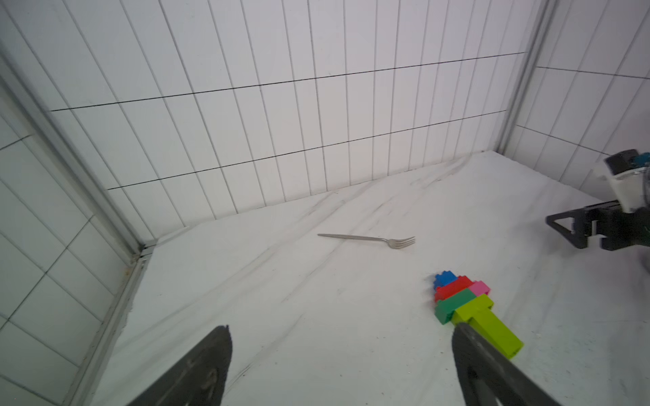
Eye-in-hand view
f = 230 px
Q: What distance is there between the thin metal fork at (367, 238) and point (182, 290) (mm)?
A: It's about 373 mm.
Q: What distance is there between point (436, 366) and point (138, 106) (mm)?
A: It's about 681 mm.
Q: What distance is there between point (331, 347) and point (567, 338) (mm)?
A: It's about 349 mm.
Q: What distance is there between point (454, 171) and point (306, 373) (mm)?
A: It's about 655 mm.
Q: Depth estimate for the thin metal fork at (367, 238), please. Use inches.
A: About 19.7 in.
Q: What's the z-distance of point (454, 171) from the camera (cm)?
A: About 71.4 cm from the camera.
